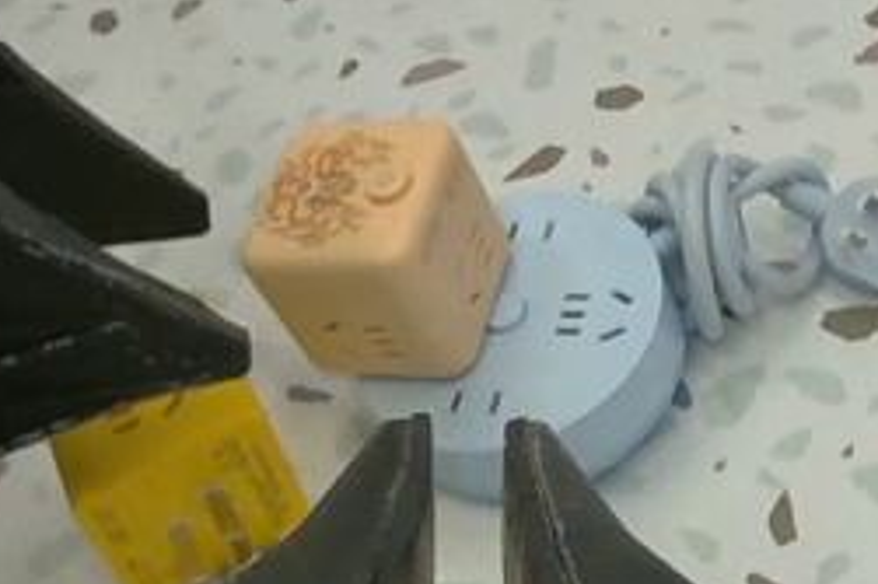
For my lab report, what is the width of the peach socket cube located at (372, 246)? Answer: roughly 8.2 cm
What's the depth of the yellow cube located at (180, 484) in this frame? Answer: roughly 38.9 cm
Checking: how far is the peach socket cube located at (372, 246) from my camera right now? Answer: roughly 37.5 cm
